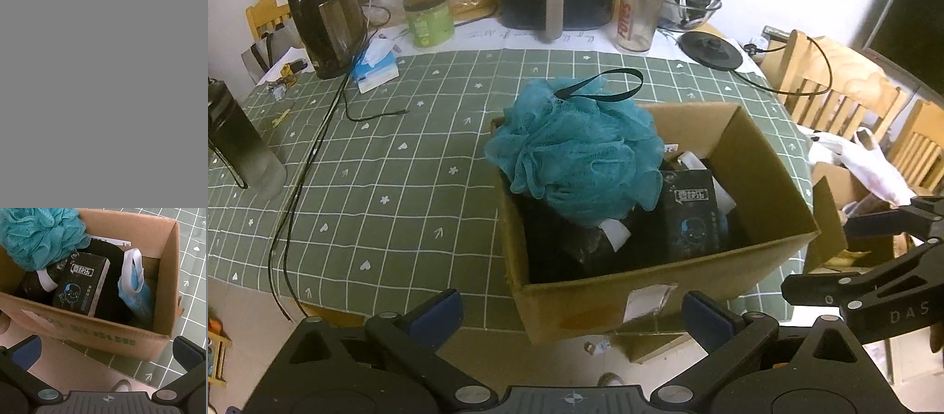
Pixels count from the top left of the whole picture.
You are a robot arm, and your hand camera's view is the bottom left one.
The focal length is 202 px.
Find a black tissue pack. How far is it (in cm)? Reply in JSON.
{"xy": [81, 285], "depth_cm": 22.5}
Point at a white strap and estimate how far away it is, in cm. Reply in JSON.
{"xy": [134, 282], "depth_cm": 25.8}
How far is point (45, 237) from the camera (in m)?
0.217
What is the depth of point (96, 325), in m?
0.199
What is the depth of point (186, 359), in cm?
11.3
